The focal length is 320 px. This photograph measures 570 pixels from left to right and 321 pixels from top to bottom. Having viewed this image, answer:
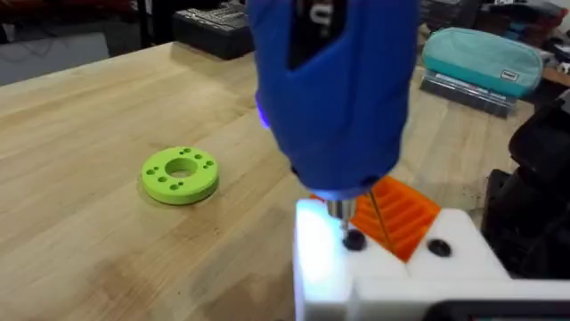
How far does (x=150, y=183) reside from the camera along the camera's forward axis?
36.3cm

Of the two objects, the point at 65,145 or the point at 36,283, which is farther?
the point at 65,145

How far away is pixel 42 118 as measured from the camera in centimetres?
45.8

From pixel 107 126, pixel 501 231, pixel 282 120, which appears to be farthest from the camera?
pixel 107 126

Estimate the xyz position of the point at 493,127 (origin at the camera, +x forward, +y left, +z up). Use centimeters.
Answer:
(64.6, -42.1, 7.3)

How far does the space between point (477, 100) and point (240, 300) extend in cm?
65.4

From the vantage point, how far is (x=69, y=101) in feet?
1.638

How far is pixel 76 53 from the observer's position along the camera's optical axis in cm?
134.8

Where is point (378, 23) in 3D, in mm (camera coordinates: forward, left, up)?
(91, -27, 39)

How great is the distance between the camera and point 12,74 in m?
1.229

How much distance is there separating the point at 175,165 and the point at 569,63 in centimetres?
179.6

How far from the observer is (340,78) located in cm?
9.7

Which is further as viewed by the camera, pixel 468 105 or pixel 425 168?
pixel 468 105

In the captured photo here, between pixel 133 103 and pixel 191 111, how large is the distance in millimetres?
92

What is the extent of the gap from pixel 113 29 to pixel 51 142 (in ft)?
10.002

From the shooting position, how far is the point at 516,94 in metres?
0.677

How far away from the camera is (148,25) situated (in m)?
2.660
